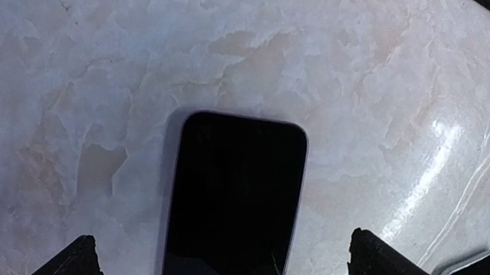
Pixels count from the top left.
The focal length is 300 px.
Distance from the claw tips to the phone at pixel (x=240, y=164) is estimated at 3 in.
